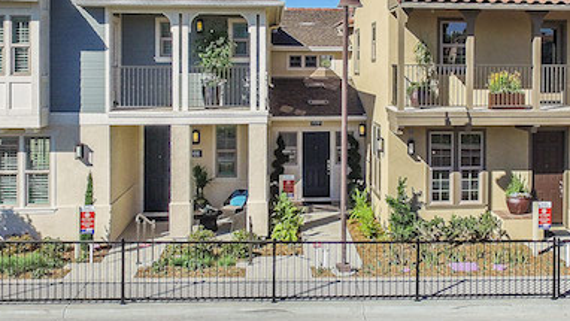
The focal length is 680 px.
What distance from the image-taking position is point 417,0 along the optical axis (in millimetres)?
13986

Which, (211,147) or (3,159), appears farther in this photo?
(211,147)

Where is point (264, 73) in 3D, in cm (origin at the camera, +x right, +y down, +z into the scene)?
(-44, -197, 1555)

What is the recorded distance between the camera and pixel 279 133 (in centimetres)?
1951

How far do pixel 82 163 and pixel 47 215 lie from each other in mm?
1364

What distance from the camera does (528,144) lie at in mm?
15513

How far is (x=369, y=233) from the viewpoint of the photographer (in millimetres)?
15180

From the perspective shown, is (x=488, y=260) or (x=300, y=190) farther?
(x=300, y=190)

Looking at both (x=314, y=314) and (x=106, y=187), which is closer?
(x=314, y=314)

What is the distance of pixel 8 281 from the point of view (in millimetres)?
12173

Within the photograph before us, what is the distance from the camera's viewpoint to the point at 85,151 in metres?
15.5

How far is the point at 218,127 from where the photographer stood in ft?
63.6

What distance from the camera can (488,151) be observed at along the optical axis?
15478mm

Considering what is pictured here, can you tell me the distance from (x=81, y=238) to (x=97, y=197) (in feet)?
3.43

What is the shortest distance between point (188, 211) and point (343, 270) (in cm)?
465

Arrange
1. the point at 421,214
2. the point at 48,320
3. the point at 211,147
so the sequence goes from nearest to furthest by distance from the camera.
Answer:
the point at 48,320, the point at 421,214, the point at 211,147

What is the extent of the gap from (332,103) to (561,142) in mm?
6494

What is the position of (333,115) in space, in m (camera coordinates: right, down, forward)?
(1.32, -1.21, 18.37)

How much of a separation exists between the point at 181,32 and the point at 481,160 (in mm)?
7431

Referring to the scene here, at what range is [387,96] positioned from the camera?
15.7 m

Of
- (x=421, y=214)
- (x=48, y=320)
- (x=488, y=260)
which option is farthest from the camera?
(x=421, y=214)

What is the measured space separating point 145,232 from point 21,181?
2.92 m

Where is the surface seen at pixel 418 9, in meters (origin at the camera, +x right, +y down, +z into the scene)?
(3.00, -3.38, 15.02)
